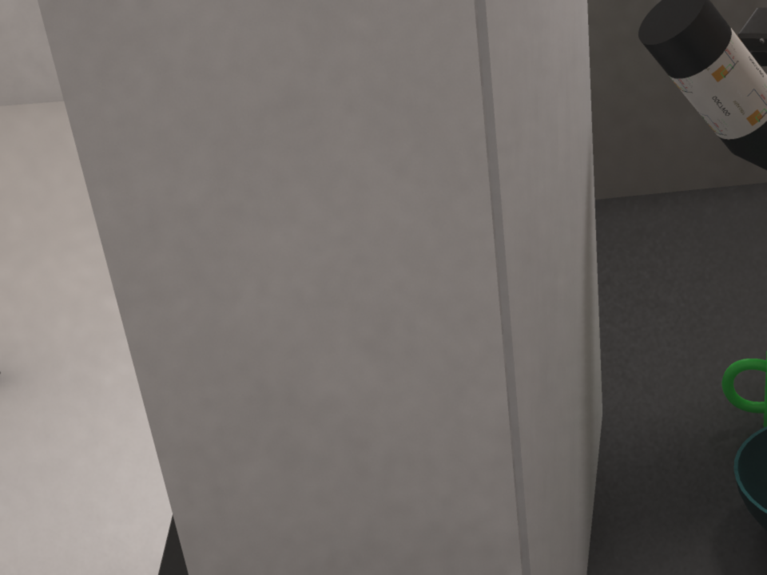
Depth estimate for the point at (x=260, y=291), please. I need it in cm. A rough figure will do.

~56 cm

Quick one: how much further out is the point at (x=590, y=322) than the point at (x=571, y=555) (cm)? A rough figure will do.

~16 cm

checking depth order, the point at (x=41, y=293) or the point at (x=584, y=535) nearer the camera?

the point at (x=584, y=535)

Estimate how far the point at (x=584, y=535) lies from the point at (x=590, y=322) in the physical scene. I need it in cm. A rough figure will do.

~17 cm

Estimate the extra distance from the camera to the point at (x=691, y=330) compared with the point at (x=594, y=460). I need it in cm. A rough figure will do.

~21 cm

